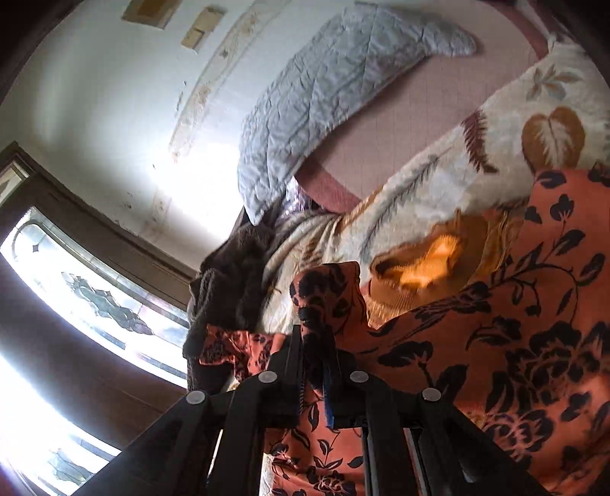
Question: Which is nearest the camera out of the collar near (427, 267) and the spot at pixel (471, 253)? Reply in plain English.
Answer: Between the collar near (427, 267) and the spot at pixel (471, 253), the one more in the foreground is the spot at pixel (471, 253).

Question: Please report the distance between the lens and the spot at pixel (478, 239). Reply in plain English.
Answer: Relative to the camera, the spot at pixel (478, 239) sits at a depth of 18.9 cm.

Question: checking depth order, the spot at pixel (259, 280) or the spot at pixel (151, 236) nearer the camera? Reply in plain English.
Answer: Comparing how far the spot at pixel (259, 280) and the spot at pixel (151, 236) are from the camera, the nearer is the spot at pixel (259, 280).

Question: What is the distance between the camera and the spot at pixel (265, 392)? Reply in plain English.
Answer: The depth of the spot at pixel (265, 392) is 7.1 cm.

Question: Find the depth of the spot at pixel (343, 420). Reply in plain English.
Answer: In camera coordinates, the spot at pixel (343, 420) has a depth of 6.5 cm.

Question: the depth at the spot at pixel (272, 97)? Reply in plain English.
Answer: Measured from the camera, the spot at pixel (272, 97) is 47.8 cm away.

